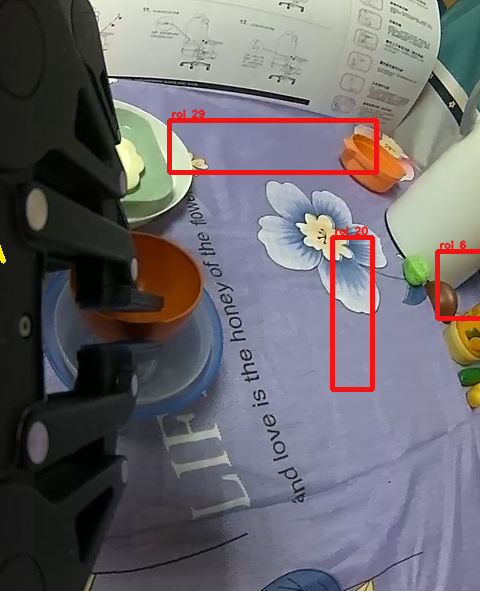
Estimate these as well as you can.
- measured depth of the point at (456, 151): 39.6 centimeters
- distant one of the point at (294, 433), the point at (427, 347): the point at (427, 347)
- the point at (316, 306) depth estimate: 34.4 centimeters
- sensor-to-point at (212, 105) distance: 46.5 centimeters
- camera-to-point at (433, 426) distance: 32.6 centimeters
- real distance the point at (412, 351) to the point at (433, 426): 7.9 centimeters
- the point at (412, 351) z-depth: 37.0 centimeters
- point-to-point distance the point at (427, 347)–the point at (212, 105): 38.6 centimeters
